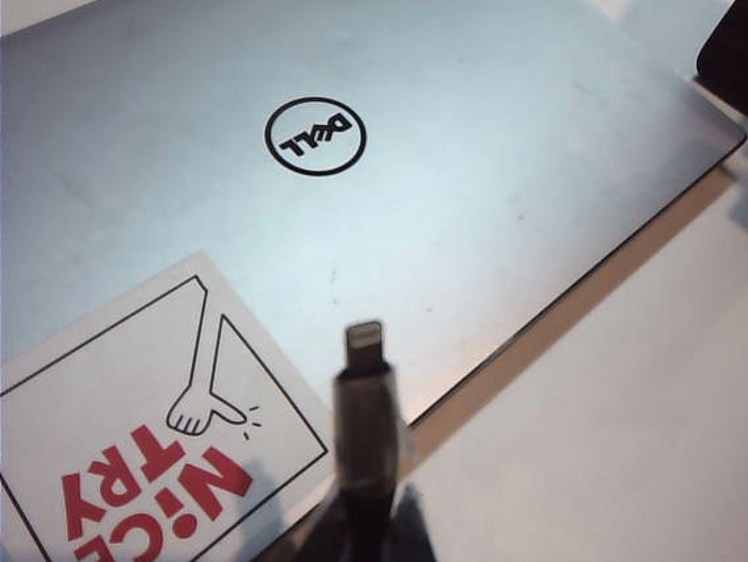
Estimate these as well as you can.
Which way along the left-right axis of the frame is the sticker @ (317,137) from the hand?
left
Would the silver Dell laptop come within reach after the fingertips travel 11 cm straight toward it?
nope
Hey, if I nudge the gripper 30 cm forward, are the fingertips going to end up past the sticker?
yep
